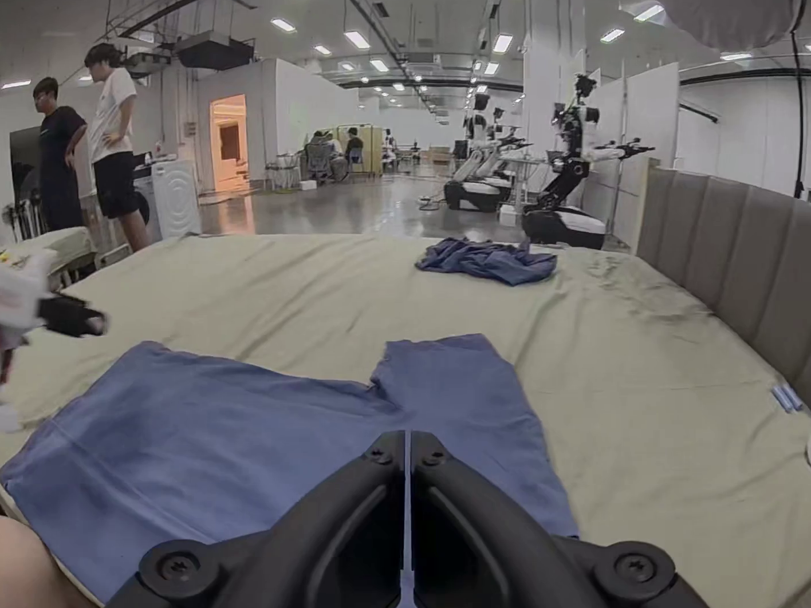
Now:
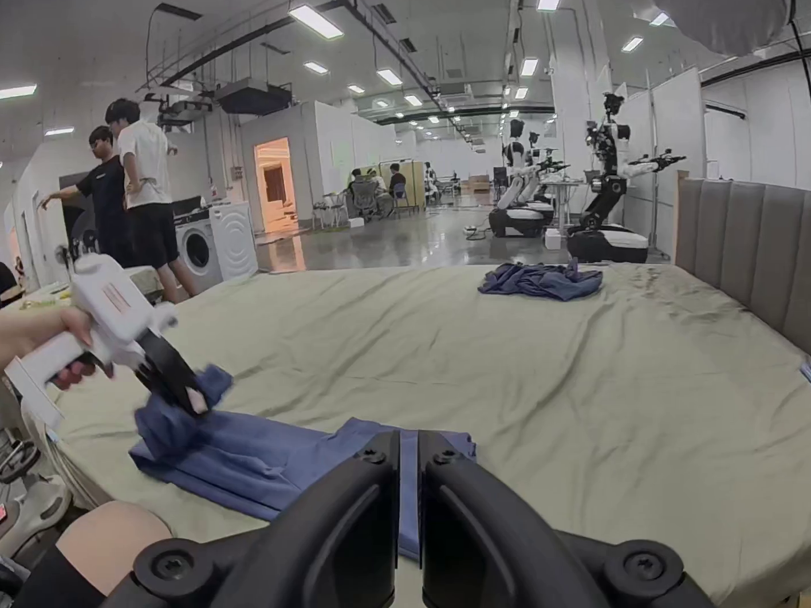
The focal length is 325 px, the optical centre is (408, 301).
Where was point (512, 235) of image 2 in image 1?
[467, 208]
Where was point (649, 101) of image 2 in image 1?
[623, 91]
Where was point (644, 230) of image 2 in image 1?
[602, 216]
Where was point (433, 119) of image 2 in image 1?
[398, 86]
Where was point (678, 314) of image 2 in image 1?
[640, 311]
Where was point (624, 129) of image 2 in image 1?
[593, 112]
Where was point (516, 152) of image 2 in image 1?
[478, 124]
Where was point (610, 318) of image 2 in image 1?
[564, 309]
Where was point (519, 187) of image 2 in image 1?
[478, 161]
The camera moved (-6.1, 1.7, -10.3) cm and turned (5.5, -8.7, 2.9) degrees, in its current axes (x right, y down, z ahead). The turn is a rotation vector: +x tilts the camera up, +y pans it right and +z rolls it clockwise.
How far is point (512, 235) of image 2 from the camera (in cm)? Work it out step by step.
Match in image 1: (467, 208)
Lens distortion: small
Without the rotation = (467, 208) rotated by (-5.5, 8.7, -2.9) degrees = (514, 234)
Disparity in x = 514 - 512 = 2 px, too small to triangulate
Depth by eye ≈ 418.4 cm
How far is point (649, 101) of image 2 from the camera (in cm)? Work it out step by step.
Match in image 1: (623, 91)
Lens distortion: too large to triangulate
Depth by eye ≈ 238.1 cm
